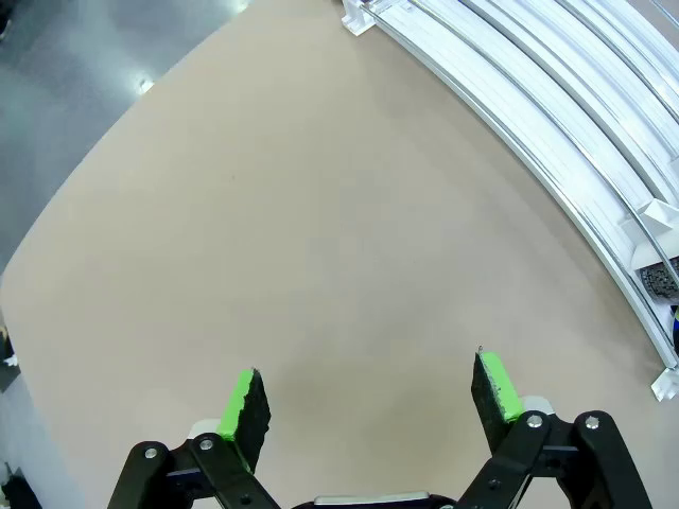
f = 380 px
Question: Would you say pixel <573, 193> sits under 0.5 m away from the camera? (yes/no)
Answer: yes

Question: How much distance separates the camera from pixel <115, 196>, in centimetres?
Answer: 30.3

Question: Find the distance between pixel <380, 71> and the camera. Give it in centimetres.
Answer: 26.3

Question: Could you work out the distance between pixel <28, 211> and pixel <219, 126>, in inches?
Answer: 78.0

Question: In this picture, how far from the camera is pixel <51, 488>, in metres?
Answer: 1.327

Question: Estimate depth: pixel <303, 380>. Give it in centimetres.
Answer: 24.9

